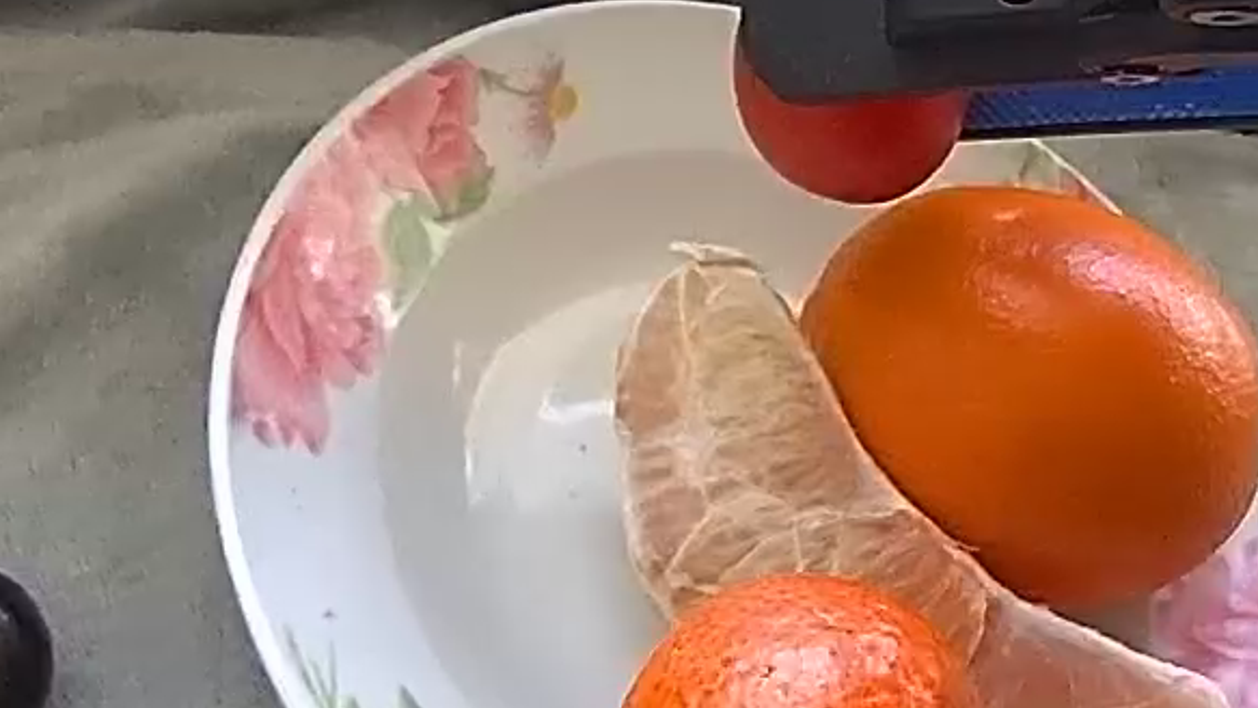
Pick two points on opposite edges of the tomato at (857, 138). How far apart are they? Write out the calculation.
Actual span ≈ 2.5 cm
Endpoints: (741, 115), (946, 156)
Span in the image = √((946 - 741)² + (156 - 115)²) = 209 px
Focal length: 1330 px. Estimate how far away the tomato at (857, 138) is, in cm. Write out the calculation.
Distance = focal length × actual span / span in the image = 1330 × 2.5 / 209 = 15.9 cm
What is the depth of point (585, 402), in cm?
21.2
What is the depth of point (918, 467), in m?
0.184
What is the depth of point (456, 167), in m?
0.203
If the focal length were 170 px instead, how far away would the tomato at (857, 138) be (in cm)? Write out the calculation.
Distance = focal length × actual span / span in the image = 170 × 2.5 / 209 = 2.0 cm
